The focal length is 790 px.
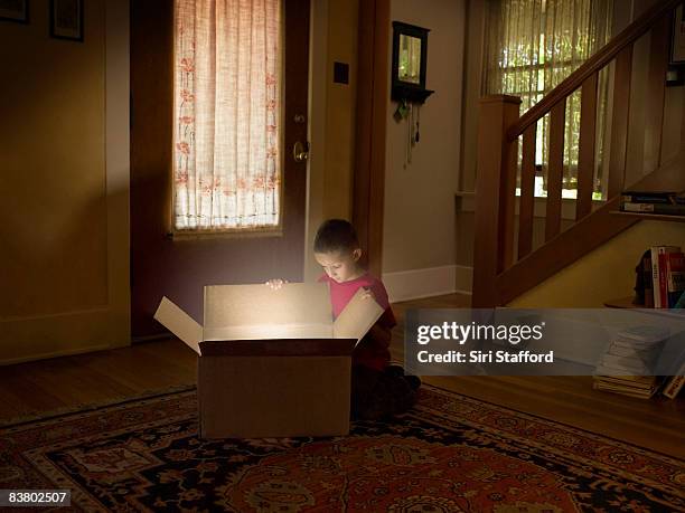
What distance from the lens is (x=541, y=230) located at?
5098mm

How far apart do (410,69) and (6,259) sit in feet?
9.23

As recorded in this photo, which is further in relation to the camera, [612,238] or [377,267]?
[377,267]

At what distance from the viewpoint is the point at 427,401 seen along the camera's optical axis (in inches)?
111

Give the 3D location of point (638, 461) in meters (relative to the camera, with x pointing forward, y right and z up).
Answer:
(2.26, 0.85, -0.59)

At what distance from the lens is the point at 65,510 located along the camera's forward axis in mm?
1839

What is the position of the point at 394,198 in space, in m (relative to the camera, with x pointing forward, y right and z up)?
(5.03, 0.33, 0.37)

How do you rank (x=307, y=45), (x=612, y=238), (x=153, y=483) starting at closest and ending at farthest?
1. (x=153, y=483)
2. (x=612, y=238)
3. (x=307, y=45)

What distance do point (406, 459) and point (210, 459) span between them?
0.55 meters

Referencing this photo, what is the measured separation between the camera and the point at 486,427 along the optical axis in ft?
8.33

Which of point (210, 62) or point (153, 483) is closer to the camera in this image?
point (153, 483)

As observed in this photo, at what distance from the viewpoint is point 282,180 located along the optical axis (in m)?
4.09

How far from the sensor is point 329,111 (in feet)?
14.1

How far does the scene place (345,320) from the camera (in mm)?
2418

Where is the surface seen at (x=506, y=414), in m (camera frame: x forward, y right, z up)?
(2.71, 0.57, -0.54)

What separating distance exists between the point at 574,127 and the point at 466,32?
1079 millimetres

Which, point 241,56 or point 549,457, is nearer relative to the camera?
point 549,457

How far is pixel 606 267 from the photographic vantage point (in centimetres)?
337

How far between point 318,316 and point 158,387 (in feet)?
2.57

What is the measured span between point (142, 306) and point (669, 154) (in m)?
2.92

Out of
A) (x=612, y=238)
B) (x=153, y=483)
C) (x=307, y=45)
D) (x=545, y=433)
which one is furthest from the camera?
(x=307, y=45)

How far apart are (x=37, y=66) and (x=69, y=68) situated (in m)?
0.14

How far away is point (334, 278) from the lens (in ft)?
8.96
